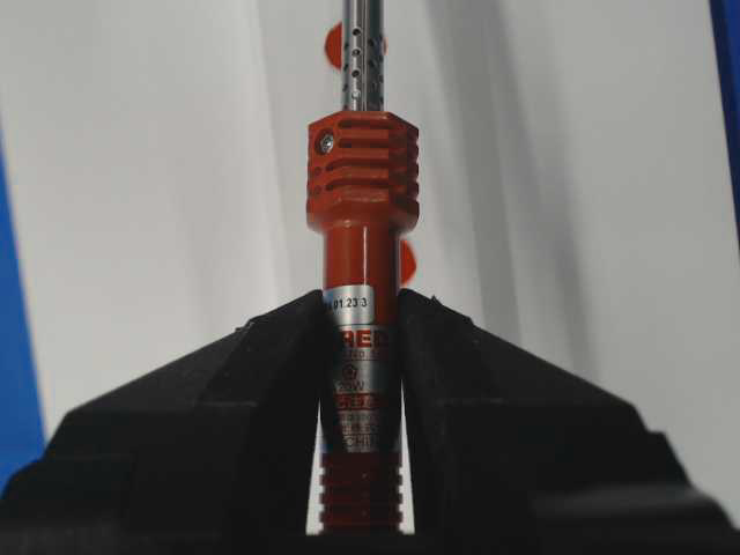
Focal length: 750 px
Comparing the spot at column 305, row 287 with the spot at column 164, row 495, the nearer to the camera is the spot at column 164, row 495.
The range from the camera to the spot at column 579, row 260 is 226 mm.
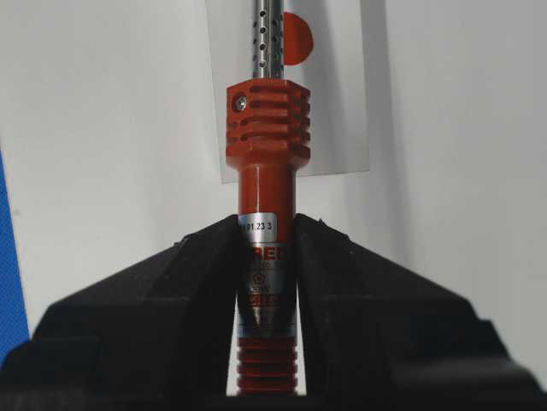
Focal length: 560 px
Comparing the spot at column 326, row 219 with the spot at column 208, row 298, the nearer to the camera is the spot at column 208, row 298.
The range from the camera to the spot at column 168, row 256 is 108 mm.
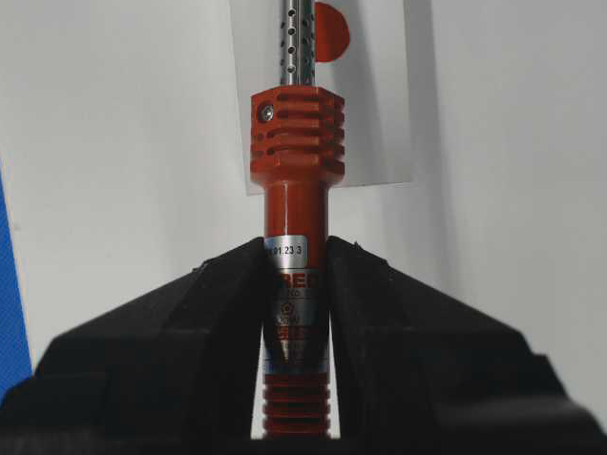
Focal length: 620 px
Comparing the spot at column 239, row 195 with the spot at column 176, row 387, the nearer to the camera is the spot at column 176, row 387.
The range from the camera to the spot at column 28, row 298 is 217 mm.
